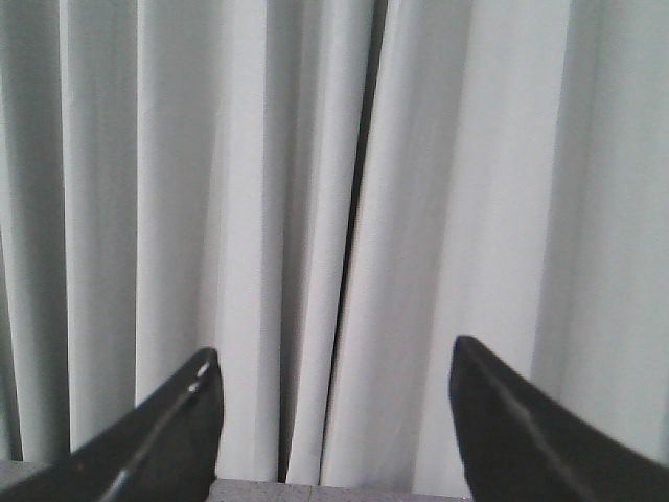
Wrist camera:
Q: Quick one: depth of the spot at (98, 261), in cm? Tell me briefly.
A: The spot at (98, 261) sits 65.2 cm from the camera.
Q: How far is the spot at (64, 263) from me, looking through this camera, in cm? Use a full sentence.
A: By my estimate, the spot at (64, 263) is 66.8 cm from the camera.
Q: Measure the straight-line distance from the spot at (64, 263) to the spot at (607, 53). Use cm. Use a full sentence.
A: The real-world distance between the spot at (64, 263) and the spot at (607, 53) is approximately 70.7 cm.
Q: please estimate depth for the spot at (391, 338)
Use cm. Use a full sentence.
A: The distance from the camera to the spot at (391, 338) is 63.6 cm.
